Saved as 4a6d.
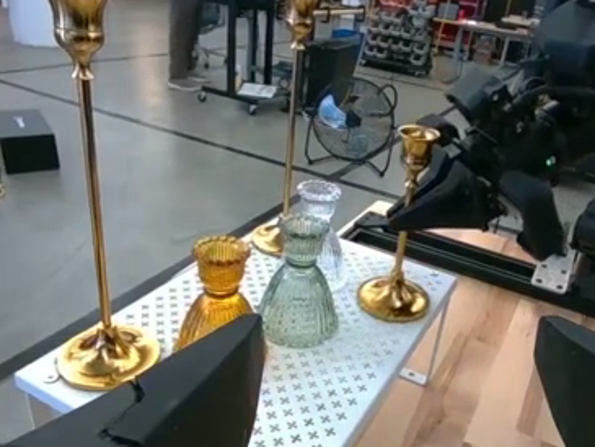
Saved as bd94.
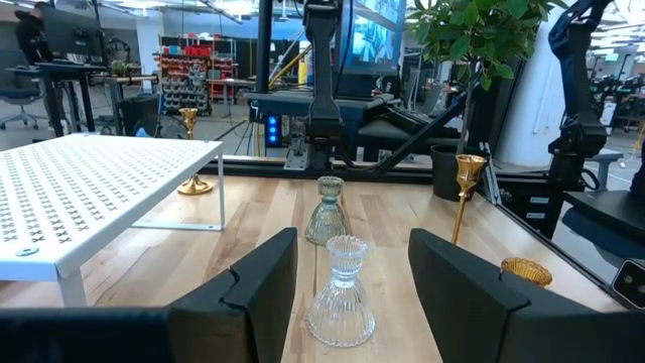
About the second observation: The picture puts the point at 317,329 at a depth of 0.3 meters.
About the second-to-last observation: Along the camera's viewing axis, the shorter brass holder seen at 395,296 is 0.5 meters out.
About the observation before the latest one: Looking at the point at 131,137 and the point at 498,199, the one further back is the point at 131,137.
